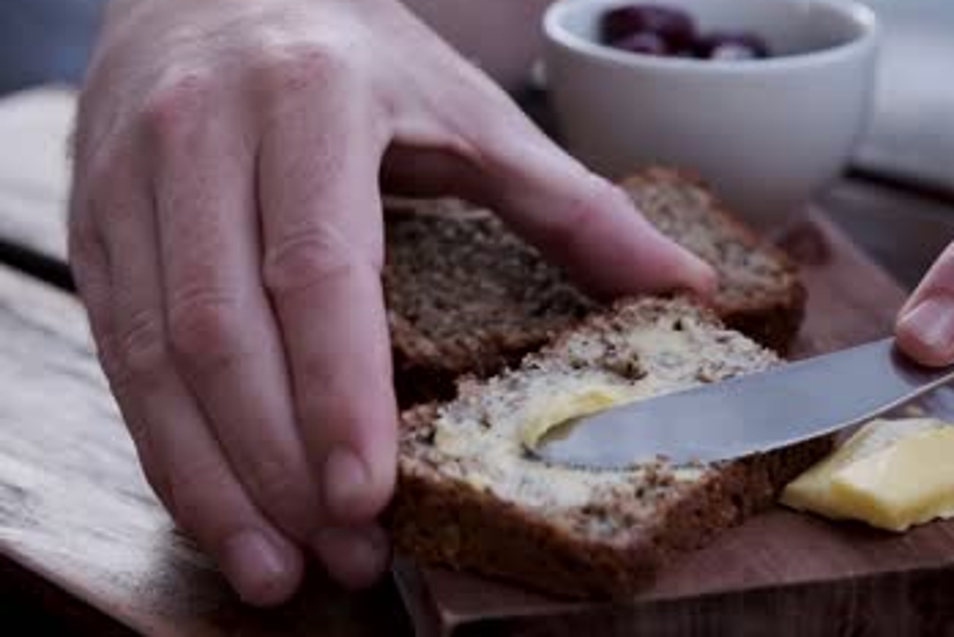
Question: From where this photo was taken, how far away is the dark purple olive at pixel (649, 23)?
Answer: 32.8 inches

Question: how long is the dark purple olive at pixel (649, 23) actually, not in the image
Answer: 1.1 inches

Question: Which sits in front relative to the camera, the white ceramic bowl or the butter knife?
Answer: The butter knife

